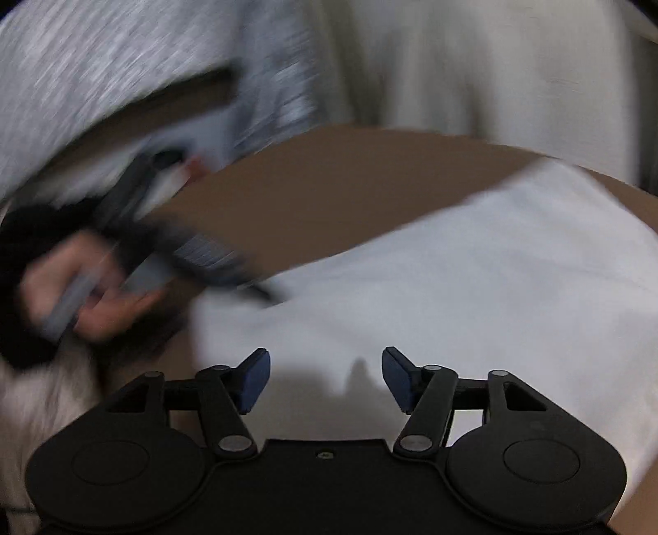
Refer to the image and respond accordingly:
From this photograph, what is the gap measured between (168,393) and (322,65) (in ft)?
4.253

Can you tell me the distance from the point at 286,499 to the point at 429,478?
0.026m

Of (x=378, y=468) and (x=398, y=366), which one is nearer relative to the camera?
(x=378, y=468)

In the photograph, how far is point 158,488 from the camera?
3.8 centimetres

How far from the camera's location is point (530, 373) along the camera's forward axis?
16.9 centimetres

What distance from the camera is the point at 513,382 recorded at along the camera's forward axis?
0.251 feet

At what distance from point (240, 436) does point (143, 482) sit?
0.024 m

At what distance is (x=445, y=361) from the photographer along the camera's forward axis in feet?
0.649

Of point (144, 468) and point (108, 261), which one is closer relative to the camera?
point (144, 468)

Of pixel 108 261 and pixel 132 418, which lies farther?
pixel 108 261

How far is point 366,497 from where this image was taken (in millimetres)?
42

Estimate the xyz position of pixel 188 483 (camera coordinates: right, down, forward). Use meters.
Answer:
(-0.024, 0.036, 0.041)

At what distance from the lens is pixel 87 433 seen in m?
0.047

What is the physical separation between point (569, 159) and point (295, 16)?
3.568 ft

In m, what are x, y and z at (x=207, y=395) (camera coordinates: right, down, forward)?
(-0.032, 0.032, 0.076)

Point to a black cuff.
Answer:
(28, 353)

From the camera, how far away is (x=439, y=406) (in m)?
0.070

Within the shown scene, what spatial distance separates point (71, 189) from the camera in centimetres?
89.7
